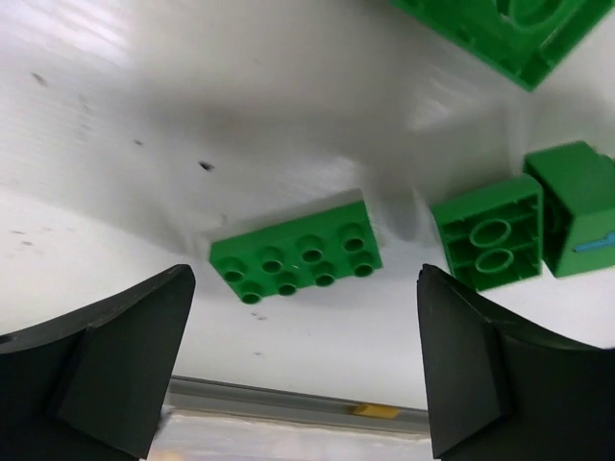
With the camera looking straight north, which compass direction, west or east, leads from the green lego seen at <575, 175> toward the green brick seen at <319, 249>?
Answer:
west
If this image were projected onto a thin translucent screen, which side of the green brick seen at <319, 249> would the green lego seen at <575, 175> seem to be on, right or left, to someone standing behind the screen?
Answer:
left
